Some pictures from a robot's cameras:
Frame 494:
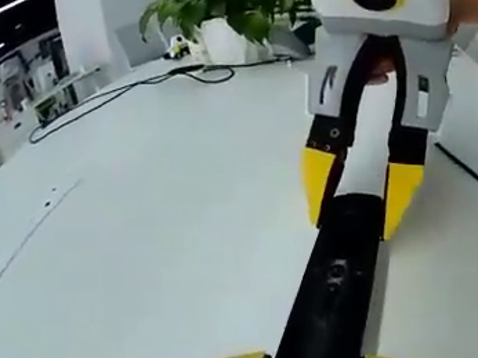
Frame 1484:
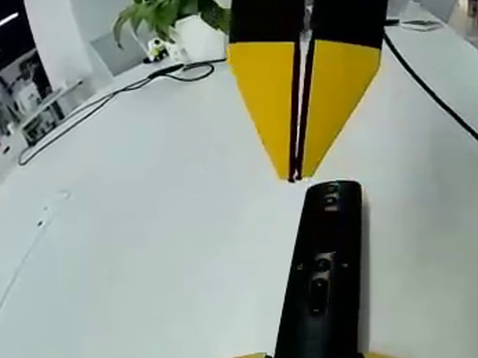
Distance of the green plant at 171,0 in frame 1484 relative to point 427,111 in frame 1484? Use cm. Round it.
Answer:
That's roughly 53 centimeters.
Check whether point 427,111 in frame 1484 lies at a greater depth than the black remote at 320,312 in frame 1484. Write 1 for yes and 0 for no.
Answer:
1
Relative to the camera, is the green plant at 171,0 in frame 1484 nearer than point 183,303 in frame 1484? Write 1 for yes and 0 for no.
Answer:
0
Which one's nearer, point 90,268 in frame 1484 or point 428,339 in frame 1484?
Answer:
Point 428,339 in frame 1484, it seems.
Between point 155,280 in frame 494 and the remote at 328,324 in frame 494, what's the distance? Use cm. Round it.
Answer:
Close to 13 centimeters.
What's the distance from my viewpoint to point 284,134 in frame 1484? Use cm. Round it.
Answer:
Close to 9 centimeters.
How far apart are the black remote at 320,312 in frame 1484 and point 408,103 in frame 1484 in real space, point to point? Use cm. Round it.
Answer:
Around 25 centimeters.
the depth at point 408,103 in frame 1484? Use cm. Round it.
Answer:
Close to 27 centimeters.
